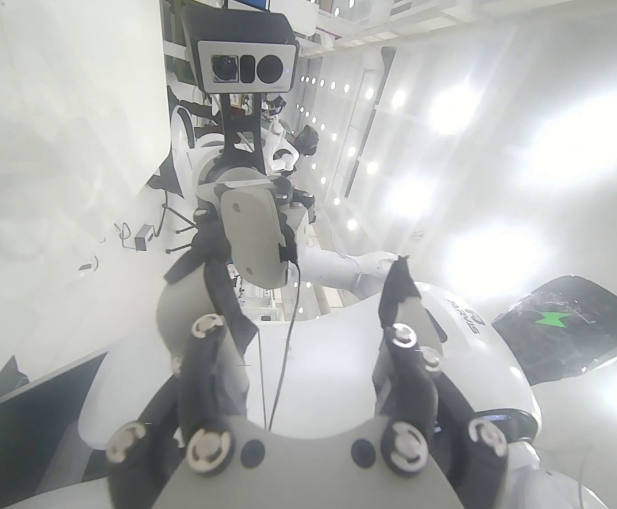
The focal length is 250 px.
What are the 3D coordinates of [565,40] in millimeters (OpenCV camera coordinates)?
(2273, -1871, 2328)

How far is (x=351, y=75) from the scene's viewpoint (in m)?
6.184

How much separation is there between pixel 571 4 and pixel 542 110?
0.771m

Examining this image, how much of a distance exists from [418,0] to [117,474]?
5196 mm

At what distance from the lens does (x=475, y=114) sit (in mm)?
3046

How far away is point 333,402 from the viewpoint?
1.113 ft

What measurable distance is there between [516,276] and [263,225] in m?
2.931

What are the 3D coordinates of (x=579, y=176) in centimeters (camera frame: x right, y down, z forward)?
(213.8, -60.6, 200.6)

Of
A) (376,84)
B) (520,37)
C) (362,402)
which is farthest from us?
(376,84)

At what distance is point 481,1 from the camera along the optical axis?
283.5 centimetres

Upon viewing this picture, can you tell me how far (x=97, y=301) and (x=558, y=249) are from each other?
3.358m

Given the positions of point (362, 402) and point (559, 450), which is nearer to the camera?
point (362, 402)

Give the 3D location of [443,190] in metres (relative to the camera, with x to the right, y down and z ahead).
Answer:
(1.827, -0.841, 3.464)

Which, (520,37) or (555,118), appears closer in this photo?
(555,118)

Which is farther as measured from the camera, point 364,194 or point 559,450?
point 364,194

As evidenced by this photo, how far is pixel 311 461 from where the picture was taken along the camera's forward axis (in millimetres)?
59

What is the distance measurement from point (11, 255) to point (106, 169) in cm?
18.4

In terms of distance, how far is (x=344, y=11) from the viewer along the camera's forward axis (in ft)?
18.210

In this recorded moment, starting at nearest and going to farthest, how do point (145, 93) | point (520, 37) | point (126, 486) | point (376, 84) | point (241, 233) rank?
point (126, 486), point (241, 233), point (145, 93), point (520, 37), point (376, 84)

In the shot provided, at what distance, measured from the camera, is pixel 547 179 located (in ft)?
7.315

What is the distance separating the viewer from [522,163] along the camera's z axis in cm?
242.8

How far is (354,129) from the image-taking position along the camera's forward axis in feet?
20.070

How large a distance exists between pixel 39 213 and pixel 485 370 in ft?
1.761
